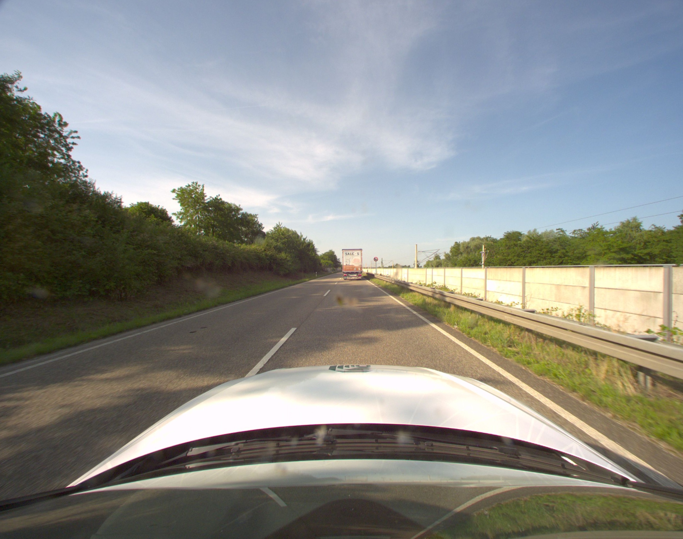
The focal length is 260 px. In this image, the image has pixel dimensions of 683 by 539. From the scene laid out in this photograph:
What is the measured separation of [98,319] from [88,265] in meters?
2.10

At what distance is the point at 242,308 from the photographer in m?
10.3

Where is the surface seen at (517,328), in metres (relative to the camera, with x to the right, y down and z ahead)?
(3.58, 1.26, 5.36)

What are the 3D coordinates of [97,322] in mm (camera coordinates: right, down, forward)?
(-7751, 1664, 7945)

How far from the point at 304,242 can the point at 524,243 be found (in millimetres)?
57286

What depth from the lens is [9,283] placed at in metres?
6.96

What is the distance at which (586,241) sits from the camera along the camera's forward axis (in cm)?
7069

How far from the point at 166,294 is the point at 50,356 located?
29.9ft

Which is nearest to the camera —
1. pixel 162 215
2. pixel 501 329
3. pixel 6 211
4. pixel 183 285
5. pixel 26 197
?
pixel 501 329

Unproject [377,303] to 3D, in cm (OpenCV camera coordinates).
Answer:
(137, 156, 1132)

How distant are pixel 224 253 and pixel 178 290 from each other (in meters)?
9.55

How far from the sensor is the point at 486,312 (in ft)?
19.9

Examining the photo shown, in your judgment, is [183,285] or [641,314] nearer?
[641,314]

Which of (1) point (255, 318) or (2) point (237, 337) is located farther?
(1) point (255, 318)

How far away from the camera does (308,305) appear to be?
1066cm

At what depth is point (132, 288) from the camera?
36.2 ft

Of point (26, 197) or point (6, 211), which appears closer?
point (6, 211)

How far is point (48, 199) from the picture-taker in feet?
30.5

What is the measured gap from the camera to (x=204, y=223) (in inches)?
1692

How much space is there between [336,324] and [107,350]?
4.85 m

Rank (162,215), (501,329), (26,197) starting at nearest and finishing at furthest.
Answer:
1. (501,329)
2. (26,197)
3. (162,215)

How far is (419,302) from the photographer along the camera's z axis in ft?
35.4

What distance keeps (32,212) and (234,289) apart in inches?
432
